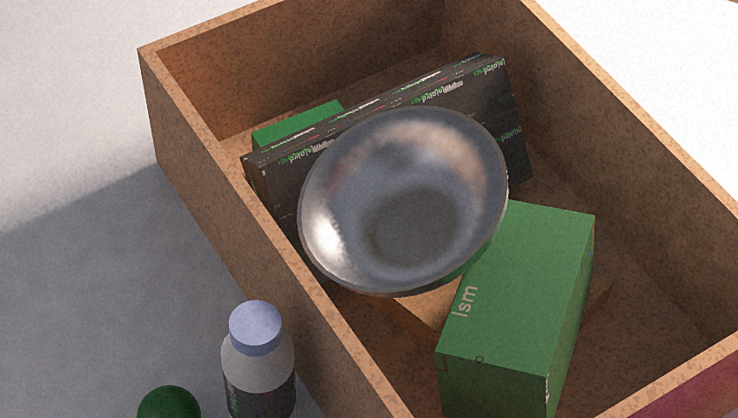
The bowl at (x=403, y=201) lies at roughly 74.1 cm from the camera.
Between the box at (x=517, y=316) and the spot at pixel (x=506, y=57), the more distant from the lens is the spot at pixel (x=506, y=57).
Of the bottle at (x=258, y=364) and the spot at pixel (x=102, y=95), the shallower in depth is the bottle at (x=258, y=364).
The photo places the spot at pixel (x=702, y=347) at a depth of 77.8 cm.
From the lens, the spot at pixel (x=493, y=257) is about 69.4 cm away.
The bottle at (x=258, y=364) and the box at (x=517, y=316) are 15.2 cm apart.
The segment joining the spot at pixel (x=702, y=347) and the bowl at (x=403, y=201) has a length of 23.0 cm.
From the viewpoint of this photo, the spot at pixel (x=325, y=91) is 89.8 cm away.
